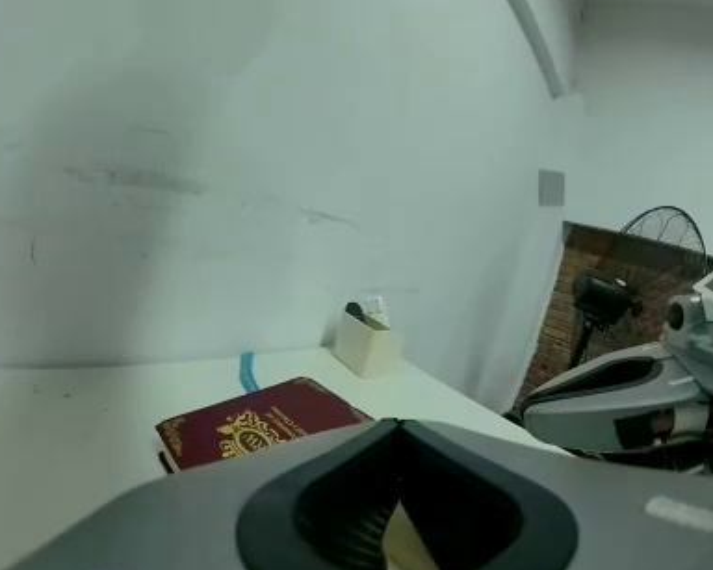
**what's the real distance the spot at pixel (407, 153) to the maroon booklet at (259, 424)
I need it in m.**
About 0.633 m.

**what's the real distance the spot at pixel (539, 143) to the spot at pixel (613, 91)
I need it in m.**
About 0.701 m.

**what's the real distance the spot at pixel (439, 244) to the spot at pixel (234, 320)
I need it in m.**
About 0.612 m.

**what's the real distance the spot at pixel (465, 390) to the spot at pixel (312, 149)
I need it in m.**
About 1.389 m.

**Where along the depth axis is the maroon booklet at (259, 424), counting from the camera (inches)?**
Around 11.3 in.

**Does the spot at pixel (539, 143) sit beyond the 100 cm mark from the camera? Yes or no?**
yes

